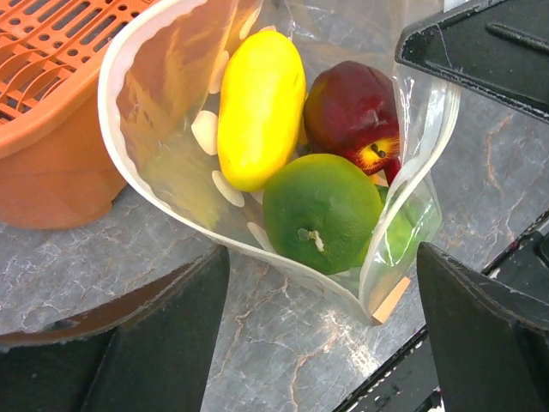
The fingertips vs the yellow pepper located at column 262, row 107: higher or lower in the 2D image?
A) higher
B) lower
B)
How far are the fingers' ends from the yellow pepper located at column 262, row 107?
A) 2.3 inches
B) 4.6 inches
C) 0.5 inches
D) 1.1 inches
B)
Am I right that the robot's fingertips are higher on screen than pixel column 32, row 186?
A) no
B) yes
A)
